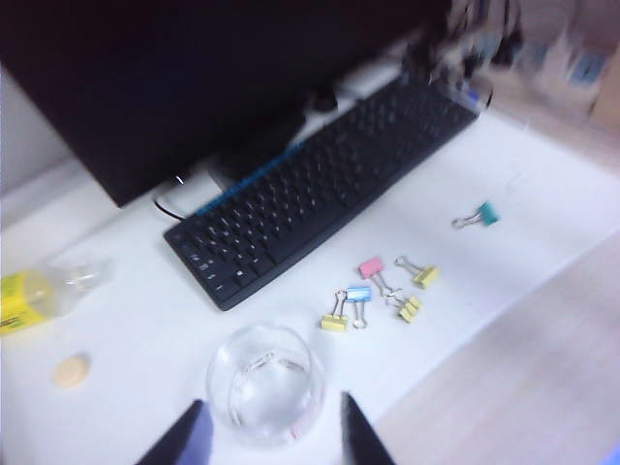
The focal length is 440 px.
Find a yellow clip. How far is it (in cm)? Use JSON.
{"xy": [330, 322], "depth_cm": 47.3}
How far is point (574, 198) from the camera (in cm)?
53.0
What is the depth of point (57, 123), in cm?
42.5
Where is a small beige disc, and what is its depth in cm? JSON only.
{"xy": [72, 370], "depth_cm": 48.3}
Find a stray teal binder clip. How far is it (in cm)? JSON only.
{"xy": [485, 215], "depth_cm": 52.7}
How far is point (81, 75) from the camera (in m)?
0.410
